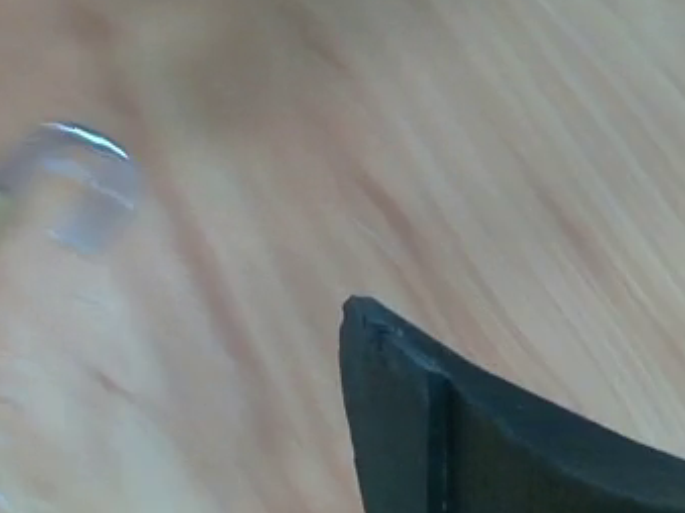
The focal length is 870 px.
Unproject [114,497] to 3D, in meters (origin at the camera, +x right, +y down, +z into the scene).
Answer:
(-0.101, 0.107, 0.381)

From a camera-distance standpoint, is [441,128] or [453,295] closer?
[453,295]

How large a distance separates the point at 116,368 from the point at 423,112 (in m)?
0.21

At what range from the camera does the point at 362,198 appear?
1.471ft

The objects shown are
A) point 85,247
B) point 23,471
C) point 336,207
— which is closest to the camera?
point 23,471

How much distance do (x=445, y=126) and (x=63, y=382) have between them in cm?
23.3

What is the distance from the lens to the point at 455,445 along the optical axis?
0.330 feet

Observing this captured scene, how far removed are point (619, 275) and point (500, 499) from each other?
381 mm

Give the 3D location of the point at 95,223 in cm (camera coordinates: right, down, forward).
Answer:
(-12.3, -1.6, 42.3)

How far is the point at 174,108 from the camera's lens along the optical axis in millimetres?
452

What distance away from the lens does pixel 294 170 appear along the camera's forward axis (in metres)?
0.45

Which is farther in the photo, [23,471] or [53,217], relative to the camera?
[53,217]

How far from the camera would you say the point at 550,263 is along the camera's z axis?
450 mm

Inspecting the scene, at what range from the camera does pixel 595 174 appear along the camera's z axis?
1.543 ft

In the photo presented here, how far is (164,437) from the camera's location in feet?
1.29

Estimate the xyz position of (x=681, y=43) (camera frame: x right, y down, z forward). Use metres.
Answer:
(0.176, -0.115, 0.506)

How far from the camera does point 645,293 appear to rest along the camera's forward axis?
1.481ft

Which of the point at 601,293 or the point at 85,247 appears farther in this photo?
the point at 601,293

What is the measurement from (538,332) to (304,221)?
120mm

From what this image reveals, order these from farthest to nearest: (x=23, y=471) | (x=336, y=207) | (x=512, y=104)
(x=512, y=104), (x=336, y=207), (x=23, y=471)

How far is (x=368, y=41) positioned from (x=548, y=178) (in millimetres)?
117

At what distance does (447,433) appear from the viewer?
102 millimetres
